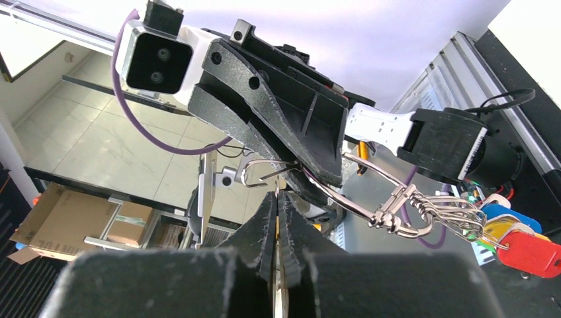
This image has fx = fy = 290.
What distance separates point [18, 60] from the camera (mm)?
Around 2180 mm
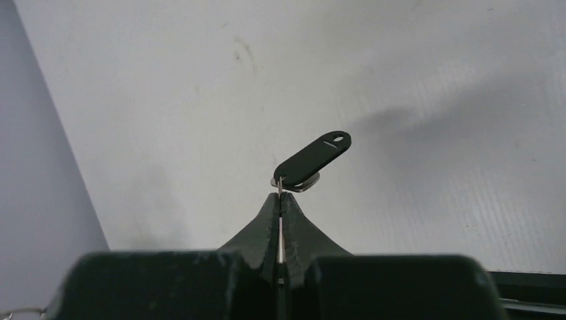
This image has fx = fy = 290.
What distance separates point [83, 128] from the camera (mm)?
Around 604 mm
